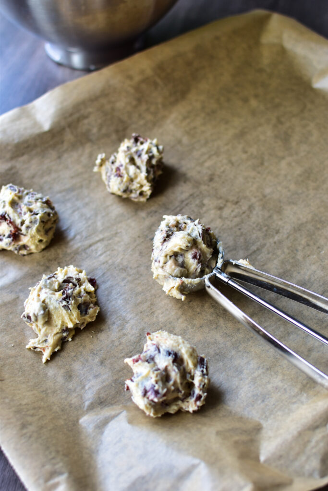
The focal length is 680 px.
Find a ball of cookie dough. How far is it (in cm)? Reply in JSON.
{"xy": [60, 308], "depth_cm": 35.0}
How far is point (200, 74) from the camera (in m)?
0.466
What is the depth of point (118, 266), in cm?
38.3
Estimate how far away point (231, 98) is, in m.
0.458
